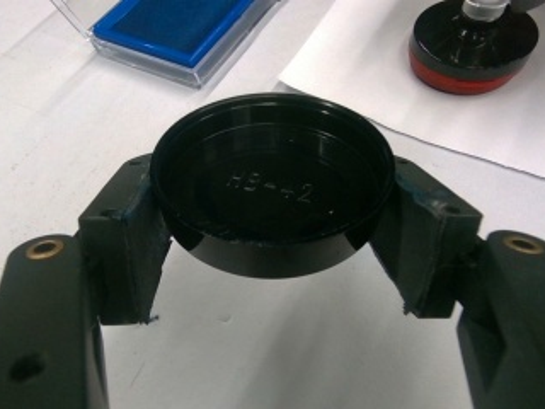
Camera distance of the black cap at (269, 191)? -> 88 millimeters
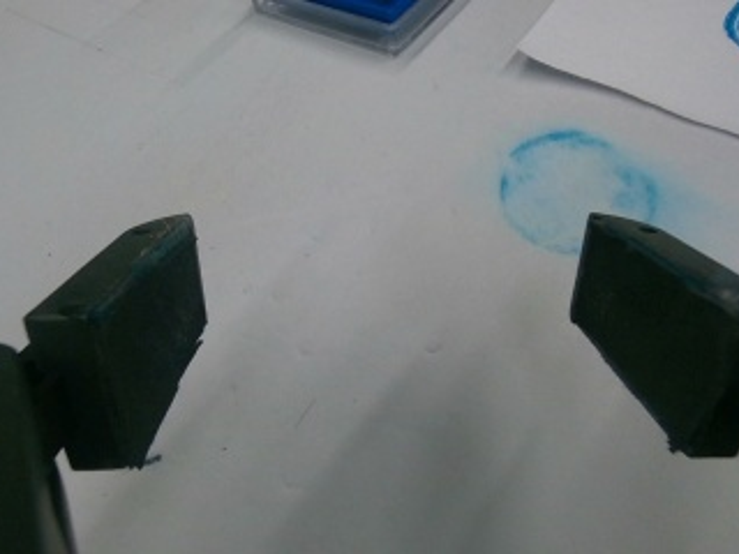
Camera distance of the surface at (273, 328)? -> 148 millimeters
